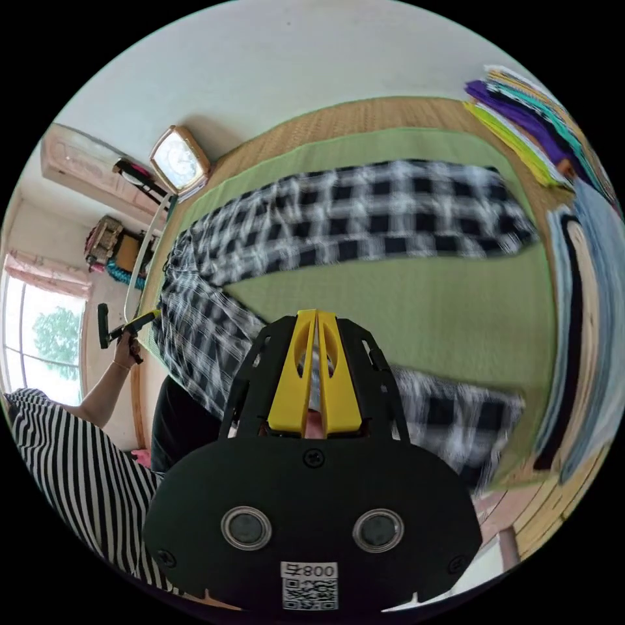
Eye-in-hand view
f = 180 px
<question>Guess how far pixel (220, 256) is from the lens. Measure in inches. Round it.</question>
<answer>Roughly 14 in</answer>
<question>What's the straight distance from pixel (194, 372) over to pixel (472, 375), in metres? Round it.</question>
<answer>Roughly 0.45 m</answer>
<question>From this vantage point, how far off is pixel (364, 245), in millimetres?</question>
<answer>Roughly 221 mm</answer>
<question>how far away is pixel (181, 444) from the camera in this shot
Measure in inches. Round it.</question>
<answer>Roughly 11 in</answer>
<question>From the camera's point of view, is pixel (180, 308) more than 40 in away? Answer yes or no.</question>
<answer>No</answer>
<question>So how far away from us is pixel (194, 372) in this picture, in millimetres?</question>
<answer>Roughly 317 mm</answer>
